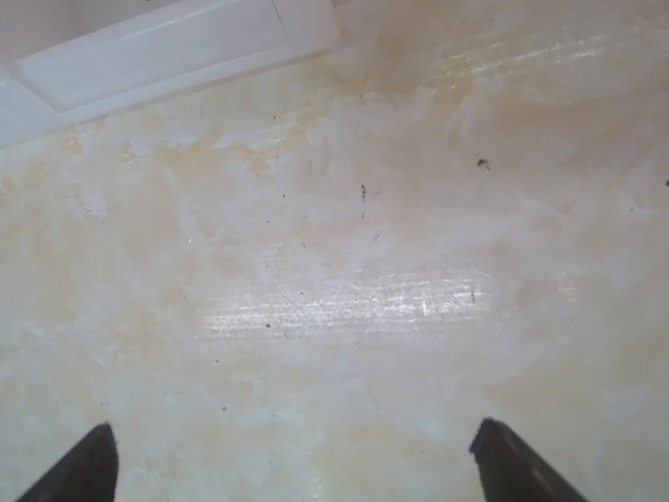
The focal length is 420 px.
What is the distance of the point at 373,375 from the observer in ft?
0.652

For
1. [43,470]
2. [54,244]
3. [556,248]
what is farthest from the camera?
[43,470]

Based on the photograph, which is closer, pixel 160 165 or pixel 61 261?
pixel 160 165

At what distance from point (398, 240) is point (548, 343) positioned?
7.1cm

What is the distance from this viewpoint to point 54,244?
7.97 inches

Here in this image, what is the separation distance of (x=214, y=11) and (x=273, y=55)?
0.86 inches

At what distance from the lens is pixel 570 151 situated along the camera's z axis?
0.155m

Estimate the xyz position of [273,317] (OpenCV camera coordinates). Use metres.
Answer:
(-0.030, 0.028, 0.197)

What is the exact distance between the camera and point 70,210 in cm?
19.4

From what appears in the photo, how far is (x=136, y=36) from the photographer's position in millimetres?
118

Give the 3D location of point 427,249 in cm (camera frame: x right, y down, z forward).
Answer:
(3.7, -0.2, 17.5)

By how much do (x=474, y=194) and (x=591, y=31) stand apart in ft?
0.203

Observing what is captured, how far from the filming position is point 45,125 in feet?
0.476

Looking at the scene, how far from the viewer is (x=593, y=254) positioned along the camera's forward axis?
16.6 centimetres

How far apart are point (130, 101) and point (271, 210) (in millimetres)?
69

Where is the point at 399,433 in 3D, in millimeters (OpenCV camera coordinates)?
(29, 78, 207)

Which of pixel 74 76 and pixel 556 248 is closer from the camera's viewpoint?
pixel 74 76

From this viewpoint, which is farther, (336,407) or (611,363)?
(336,407)

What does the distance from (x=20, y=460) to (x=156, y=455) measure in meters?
0.104

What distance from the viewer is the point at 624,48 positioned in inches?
5.58

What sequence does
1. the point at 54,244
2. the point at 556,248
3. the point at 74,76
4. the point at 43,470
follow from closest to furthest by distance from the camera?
1. the point at 74,76
2. the point at 556,248
3. the point at 54,244
4. the point at 43,470

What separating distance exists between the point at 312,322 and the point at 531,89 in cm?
12.3

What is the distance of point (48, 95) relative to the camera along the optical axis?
133 mm
